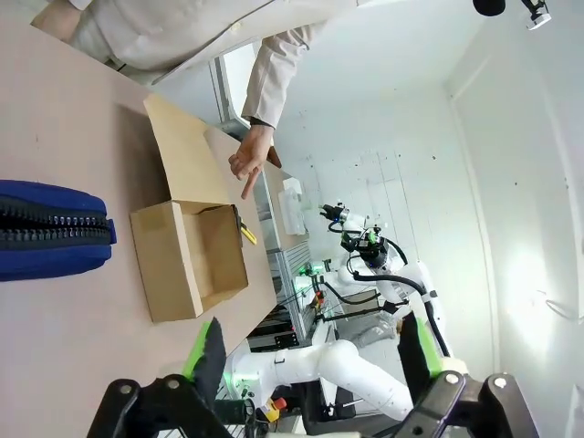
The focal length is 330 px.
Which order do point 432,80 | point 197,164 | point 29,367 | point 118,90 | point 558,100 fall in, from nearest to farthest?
point 29,367
point 118,90
point 197,164
point 558,100
point 432,80

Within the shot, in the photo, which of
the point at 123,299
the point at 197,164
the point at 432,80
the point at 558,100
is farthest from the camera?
the point at 432,80

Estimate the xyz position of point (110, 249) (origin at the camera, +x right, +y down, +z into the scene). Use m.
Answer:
(-0.240, 0.034, 0.394)

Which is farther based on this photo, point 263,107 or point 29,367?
point 263,107

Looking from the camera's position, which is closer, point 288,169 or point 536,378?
point 536,378

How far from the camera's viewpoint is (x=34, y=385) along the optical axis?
24.5cm

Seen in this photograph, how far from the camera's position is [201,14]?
52.1cm

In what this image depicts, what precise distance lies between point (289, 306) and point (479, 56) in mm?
2455

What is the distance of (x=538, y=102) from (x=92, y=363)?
2.47 metres

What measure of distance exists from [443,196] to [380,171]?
729 millimetres

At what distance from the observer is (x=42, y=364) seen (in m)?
0.27

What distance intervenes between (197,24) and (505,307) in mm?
3602

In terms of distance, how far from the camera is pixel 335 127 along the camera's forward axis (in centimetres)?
339.0

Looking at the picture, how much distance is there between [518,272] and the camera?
249.4cm

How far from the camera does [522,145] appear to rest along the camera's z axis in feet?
6.63

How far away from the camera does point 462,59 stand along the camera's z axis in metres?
2.53

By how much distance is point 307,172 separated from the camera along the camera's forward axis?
3477 mm

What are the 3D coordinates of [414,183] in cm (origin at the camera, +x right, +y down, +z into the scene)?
(129.2, -42.3, 330.4)

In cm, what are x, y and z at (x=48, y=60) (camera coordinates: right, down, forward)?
(-34.5, -23.2, 33.6)

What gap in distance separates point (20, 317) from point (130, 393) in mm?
290

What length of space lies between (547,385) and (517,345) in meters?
0.69

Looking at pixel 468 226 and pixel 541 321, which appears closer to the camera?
pixel 541 321

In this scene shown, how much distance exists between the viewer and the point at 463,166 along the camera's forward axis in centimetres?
320.5
